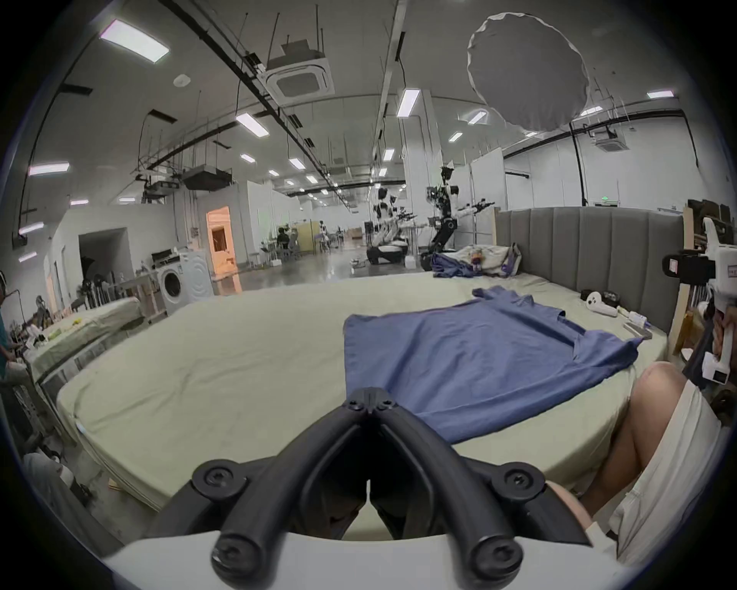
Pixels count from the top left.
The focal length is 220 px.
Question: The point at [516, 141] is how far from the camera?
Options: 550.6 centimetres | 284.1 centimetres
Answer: 550.6 centimetres

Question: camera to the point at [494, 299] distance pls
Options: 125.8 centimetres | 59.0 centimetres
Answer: 59.0 centimetres

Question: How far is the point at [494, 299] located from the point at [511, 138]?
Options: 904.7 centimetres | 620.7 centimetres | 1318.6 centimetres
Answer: 904.7 centimetres

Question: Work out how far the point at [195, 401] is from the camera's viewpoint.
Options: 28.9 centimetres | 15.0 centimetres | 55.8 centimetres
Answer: 28.9 centimetres

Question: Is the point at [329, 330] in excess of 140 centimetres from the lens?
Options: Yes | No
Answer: No

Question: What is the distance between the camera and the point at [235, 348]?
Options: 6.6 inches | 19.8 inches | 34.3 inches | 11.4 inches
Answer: 19.8 inches

